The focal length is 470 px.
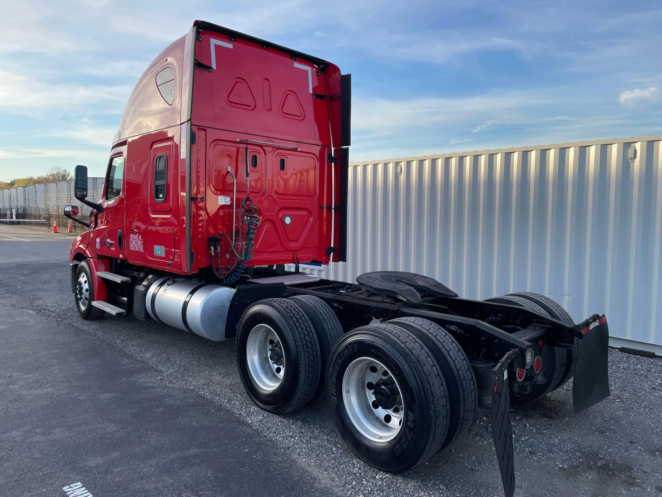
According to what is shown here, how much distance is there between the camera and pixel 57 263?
1412 centimetres

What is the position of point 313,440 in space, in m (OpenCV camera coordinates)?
(-0.13, 1.46, 3.60)

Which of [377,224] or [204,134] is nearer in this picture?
[204,134]

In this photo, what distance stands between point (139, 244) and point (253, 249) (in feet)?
5.36

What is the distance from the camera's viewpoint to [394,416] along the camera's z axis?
3.21 m

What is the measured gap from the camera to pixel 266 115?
5.40 meters

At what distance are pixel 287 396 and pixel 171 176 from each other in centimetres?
270

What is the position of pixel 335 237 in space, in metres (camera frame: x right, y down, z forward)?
(0.06, -0.14, 6.12)

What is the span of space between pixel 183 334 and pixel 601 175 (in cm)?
603

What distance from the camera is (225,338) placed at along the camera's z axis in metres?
5.08

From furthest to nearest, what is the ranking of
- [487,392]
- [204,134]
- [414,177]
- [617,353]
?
[414,177], [617,353], [204,134], [487,392]

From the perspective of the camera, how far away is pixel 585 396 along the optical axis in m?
3.57

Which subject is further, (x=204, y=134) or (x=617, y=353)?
(x=617, y=353)

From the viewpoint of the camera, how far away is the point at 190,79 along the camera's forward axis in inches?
188

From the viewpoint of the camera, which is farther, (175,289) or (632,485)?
(175,289)

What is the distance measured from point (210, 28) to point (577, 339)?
4.55 meters

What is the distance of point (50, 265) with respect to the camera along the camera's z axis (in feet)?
45.1

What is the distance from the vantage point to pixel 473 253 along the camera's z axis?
7.34m

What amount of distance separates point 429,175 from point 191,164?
13.9ft

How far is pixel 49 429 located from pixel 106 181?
3.89m

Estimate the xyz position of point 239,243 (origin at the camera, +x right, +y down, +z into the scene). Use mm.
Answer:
(-996, -58, 5109)

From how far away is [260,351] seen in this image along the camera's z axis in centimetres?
428

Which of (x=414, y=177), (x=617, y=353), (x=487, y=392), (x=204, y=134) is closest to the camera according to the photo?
(x=487, y=392)
